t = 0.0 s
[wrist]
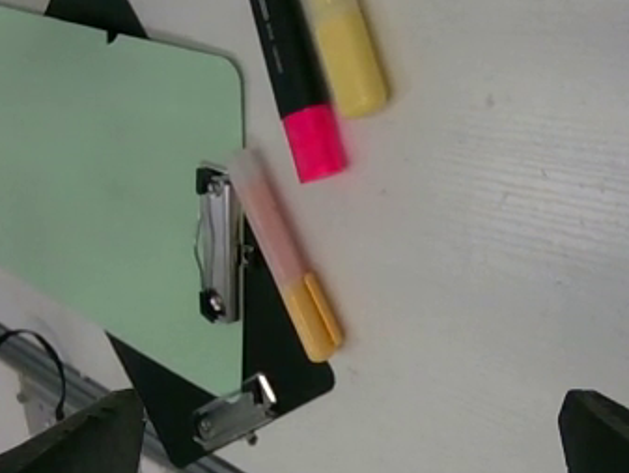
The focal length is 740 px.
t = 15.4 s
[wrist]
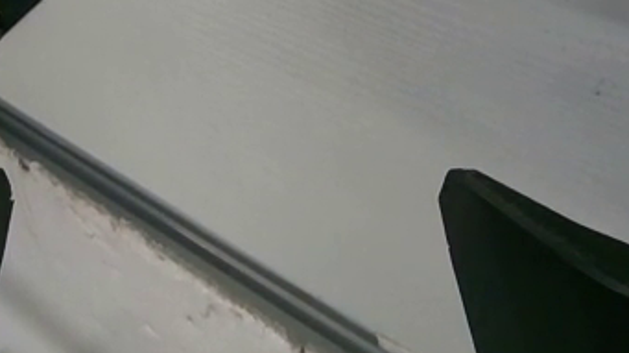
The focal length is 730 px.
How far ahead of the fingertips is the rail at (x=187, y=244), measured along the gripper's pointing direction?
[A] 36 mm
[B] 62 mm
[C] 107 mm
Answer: C
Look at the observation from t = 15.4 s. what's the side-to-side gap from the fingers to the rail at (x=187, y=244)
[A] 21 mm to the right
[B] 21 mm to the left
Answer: B
